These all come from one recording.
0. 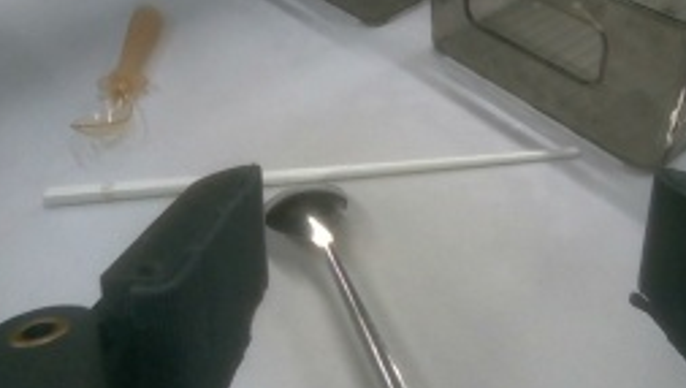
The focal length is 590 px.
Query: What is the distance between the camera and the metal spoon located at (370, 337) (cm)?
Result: 20.5
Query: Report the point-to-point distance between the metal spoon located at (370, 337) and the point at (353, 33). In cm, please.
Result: 21.4
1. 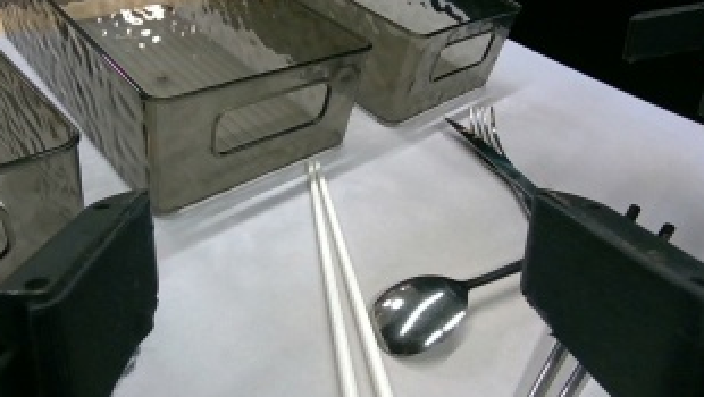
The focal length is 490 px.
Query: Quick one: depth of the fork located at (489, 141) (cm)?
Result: 40.0
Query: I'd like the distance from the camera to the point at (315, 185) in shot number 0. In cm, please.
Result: 27.1
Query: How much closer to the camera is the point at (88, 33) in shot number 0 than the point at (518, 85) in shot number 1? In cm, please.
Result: 10.2
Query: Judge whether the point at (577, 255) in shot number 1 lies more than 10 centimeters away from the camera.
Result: no
